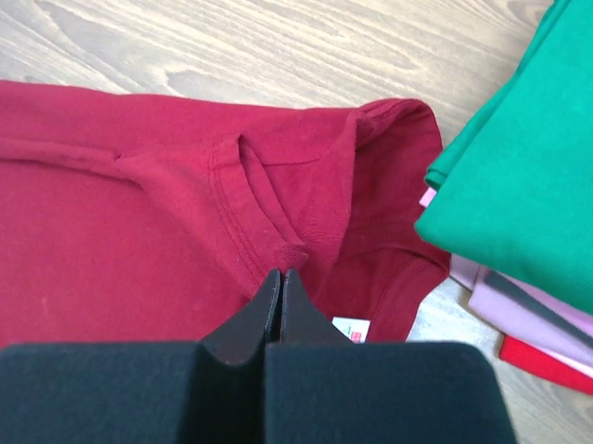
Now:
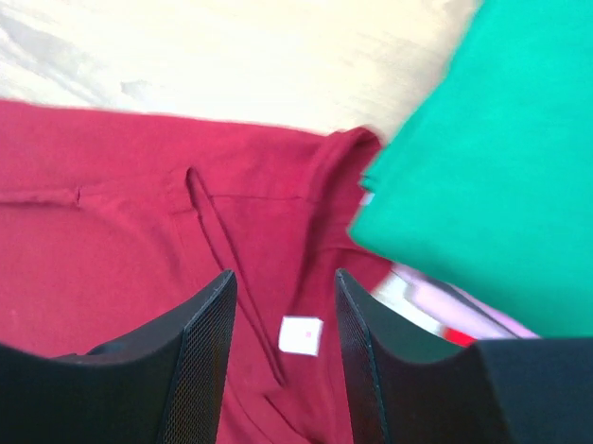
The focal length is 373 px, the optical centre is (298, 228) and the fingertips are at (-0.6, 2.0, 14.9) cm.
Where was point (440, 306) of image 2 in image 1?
[503, 314]
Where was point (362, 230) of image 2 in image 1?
[430, 224]
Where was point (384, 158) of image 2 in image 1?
[451, 151]
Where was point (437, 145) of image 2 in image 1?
[517, 136]
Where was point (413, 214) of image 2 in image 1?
[489, 207]
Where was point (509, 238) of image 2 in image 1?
out of view
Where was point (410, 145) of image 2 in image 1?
[483, 136]
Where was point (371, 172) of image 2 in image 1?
[437, 165]
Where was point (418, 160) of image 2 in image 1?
[494, 150]
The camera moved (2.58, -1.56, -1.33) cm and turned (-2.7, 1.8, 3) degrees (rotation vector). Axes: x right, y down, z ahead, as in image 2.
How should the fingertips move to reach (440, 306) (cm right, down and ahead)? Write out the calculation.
Same point in image 1: (503, 314)
Lens distortion: small
Corrected for the turn = (503, 314) rotated by (2.7, -1.8, -3) degrees = (490, 284)
Parallax in x = 490 − 440 = 50 px
Pixels from centre = 490 − 298 = 192 px
Depth = (focal length × move right − pixels from centre × move ahead) / parallax = (373 × 2.58 − 192 × (-1.33)) / 50 = (962.34 − (-255.36)) / 50 = 1217.7 / 50 = 24.4 cm
Right of the camera = (x − centre x) × depth / focal length = (440 − 298) × 24.4 / 373 = 9.3 cm
Down from the camera = (y − centre y) × depth / focal length = (306 − 228) × 24.4 / 373 = 5.1 cm
Offset = (right, down, depth) − fingertips = (9.3, 5.1, 24.4) − (-0.6, 2.0, 14.9) = (9.9, 3.1, 9.5) cm
Between the fingers? no
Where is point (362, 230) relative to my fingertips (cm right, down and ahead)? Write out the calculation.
Same point in image 1: (430, 224)
Lens distortion: small
Corrected for the turn = (430, 224) rotated by (2.7, -1.8, -3) degrees = (416, 200)
Parallax in x = 416 − 362 = 54 px
Pixels from centre = 416 − 298 = 118 px
Depth = (focal length × move right − pixels from centre × move ahead) / parallax = (373 × 2.58 − 118 × (-1.33)) / 54 = (962.34 − (-156.94)) / 54 = 1119.28 / 54 = 20.7 cm
Right of the camera = (x − centre x) × depth / focal length = (362 − 298) × 20.7 / 373 = 3.6 cm
Down from the camera = (y − centre y) × depth / focal length = (230 − 228) × 20.7 / 373 = 0.1 cm
Offset = (right, down, depth) − fingertips = (3.6, 0.1, 20.7) − (-0.6, 2.0, 14.9) = (4.2, -1.9, 5.8) cm
Between the fingers? no
